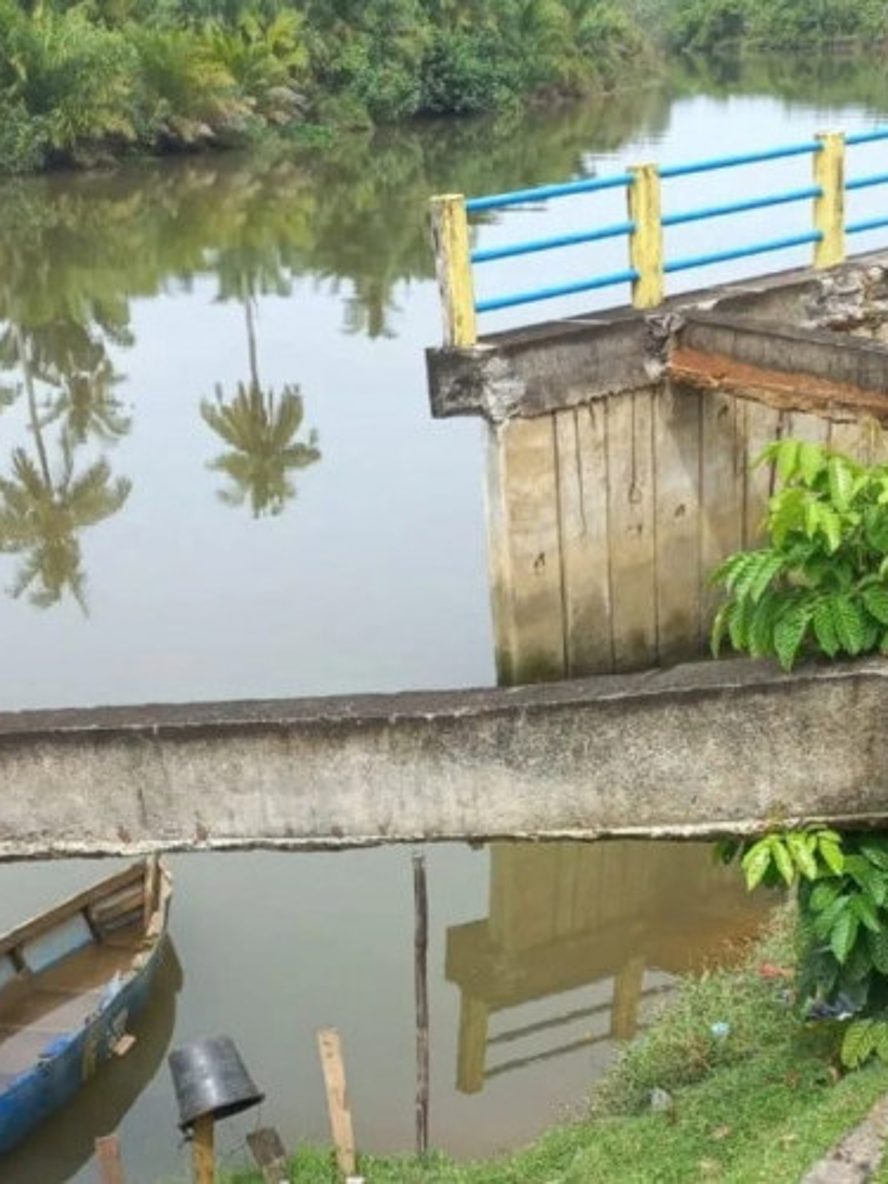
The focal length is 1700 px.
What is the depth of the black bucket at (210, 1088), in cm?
521.9
